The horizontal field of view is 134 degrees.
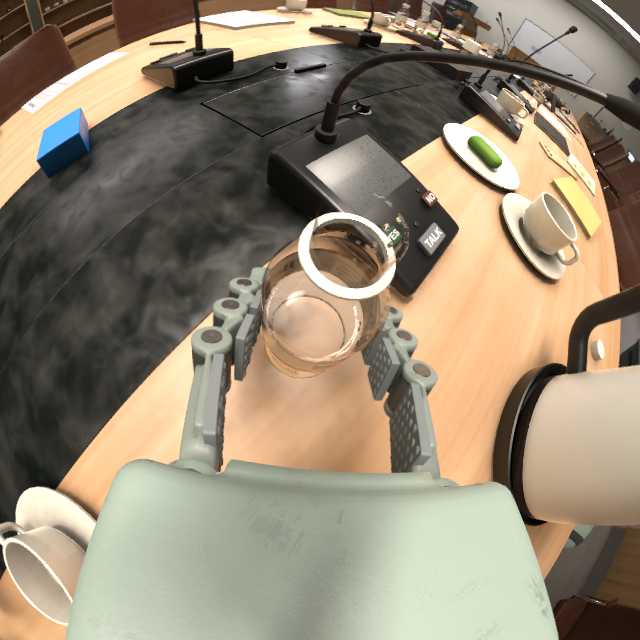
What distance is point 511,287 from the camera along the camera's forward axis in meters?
0.264

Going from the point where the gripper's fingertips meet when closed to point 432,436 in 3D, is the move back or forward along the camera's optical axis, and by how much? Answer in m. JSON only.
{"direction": "back", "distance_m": 0.077}

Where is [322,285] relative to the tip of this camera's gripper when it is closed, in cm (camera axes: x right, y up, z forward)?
(0.4, 0.3, -7.4)

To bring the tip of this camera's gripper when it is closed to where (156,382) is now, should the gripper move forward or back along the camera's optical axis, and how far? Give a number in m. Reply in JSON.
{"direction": "forward", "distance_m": 0.023}

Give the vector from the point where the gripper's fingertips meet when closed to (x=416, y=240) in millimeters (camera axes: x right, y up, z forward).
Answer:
(86, 63, 71)

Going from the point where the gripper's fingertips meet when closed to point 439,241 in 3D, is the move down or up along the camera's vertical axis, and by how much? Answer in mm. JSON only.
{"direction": "up", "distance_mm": 64}

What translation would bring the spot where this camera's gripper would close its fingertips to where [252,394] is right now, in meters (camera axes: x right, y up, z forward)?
(-0.045, -0.059, 0.035)

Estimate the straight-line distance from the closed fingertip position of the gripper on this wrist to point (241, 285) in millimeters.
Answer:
42

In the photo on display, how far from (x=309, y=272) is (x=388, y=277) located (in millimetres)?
24

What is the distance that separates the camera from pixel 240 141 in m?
0.257

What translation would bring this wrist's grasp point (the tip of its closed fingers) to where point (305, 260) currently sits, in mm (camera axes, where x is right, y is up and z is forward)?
(-1, 11, -73)

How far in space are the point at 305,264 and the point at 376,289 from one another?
2.2 centimetres

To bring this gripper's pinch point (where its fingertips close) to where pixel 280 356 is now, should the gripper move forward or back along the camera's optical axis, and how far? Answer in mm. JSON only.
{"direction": "back", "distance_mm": 18}

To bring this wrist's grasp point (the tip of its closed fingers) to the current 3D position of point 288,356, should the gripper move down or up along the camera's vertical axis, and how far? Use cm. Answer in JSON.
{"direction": "down", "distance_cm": 2.2}

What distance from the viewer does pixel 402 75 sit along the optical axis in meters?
0.416

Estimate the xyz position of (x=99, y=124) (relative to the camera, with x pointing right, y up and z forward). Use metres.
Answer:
(-0.332, 0.295, 0.241)

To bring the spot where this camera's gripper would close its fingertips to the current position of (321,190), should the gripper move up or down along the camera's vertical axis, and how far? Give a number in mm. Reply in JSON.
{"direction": "up", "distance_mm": 96}

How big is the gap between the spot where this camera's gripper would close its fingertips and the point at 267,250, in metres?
0.096

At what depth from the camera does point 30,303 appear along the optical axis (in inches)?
6.35

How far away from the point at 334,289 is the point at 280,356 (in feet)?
0.216
